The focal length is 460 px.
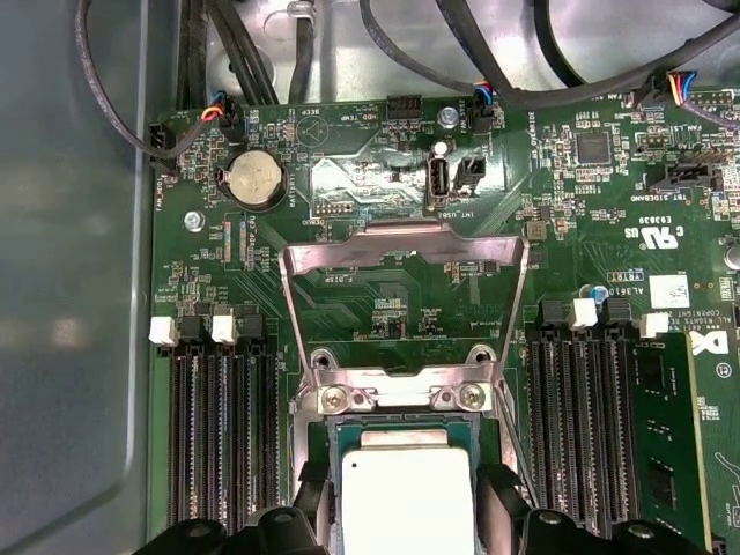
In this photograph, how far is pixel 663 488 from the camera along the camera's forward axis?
0.445ft

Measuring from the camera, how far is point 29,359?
0.113m

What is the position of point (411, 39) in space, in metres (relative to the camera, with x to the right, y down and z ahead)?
(0.017, -0.101, 0.188)

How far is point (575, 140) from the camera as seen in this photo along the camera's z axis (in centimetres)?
16.6

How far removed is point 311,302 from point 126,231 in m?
0.068

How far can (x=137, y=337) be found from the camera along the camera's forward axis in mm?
159

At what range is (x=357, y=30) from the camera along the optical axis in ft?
0.622

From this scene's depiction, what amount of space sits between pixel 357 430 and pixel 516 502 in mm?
57

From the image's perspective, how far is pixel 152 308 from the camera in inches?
6.55

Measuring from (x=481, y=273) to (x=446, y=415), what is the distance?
5.1 centimetres

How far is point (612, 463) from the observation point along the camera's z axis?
0.151 metres

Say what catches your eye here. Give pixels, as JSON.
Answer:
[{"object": "cpu cover", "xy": [405, 235]}]

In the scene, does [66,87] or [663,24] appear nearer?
[66,87]

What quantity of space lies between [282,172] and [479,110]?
7.2 centimetres

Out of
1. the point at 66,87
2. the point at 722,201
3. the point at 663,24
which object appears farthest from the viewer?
the point at 663,24

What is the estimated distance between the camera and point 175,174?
17.1 centimetres

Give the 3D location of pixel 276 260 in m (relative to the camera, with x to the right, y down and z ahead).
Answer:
(-0.034, -0.008, 0.167)

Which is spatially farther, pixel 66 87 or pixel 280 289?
pixel 280 289
